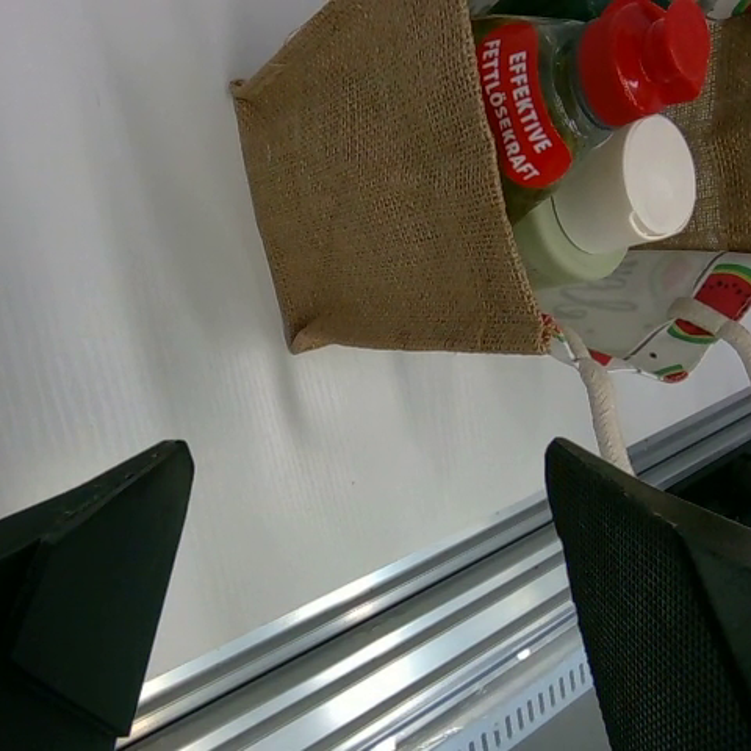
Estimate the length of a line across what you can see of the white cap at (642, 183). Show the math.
True size: about 5.9 cm
Endpoints: (559, 221), (691, 161)
Size in pixels = sqrt((691 - 559)^2 + (221 - 161)^2) = 145 px
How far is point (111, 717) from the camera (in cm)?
10.6
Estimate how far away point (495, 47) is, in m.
0.186
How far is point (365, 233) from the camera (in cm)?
25.4
